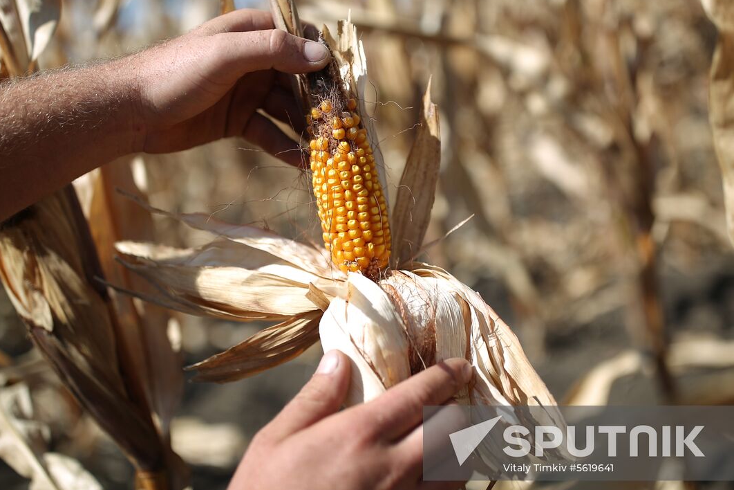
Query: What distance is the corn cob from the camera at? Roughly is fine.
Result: Around 17 inches.
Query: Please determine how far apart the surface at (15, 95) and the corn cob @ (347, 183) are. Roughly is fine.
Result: My estimate is 9 inches.
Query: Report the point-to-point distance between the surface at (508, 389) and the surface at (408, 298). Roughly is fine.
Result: Straight line: 3 inches.
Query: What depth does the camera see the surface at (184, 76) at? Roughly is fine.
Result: Looks like 19 inches.
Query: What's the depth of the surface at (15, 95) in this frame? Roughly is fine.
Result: Around 18 inches.
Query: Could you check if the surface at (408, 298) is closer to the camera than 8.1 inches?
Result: No
